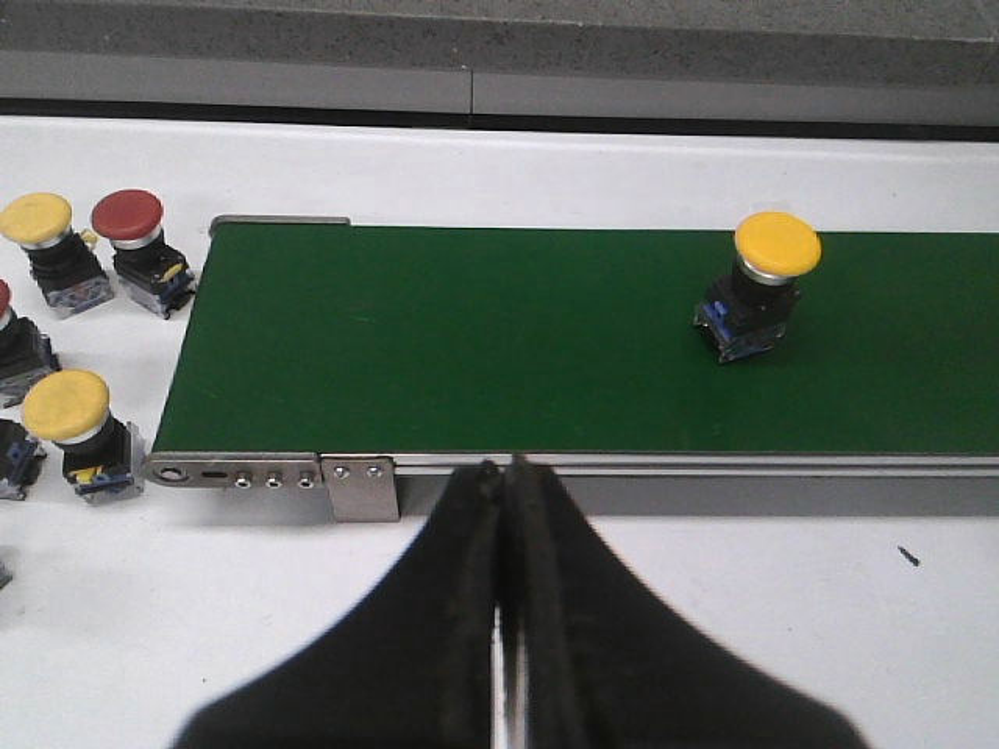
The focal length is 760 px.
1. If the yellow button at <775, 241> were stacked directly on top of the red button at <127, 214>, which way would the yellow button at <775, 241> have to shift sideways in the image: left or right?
left
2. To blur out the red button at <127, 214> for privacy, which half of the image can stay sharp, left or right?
right
